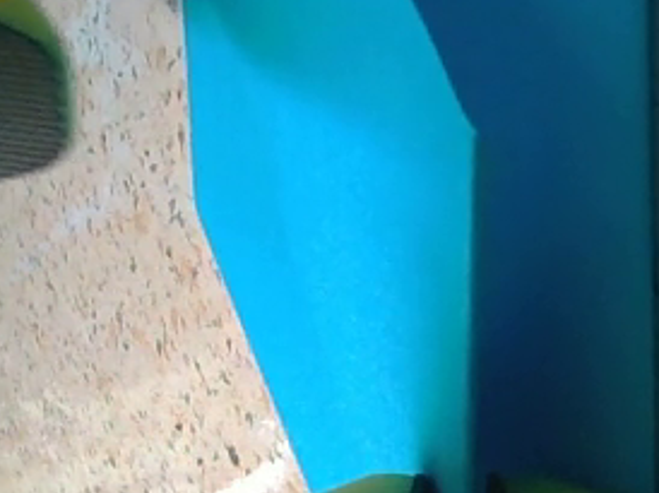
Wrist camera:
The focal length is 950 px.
Looking through the camera, point x=590, y=282 is about 8 cm away.
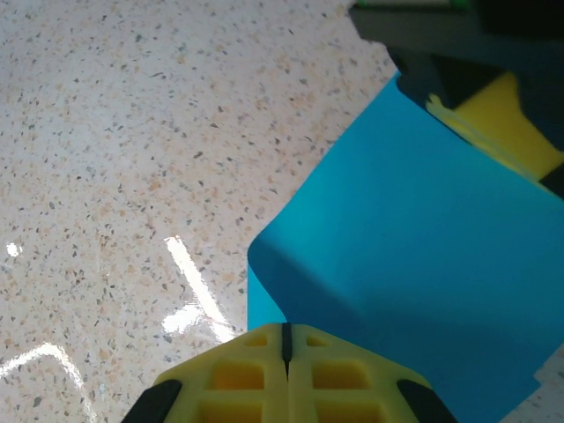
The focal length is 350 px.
Looking through the camera, point x=79, y=336 is about 15 cm away.
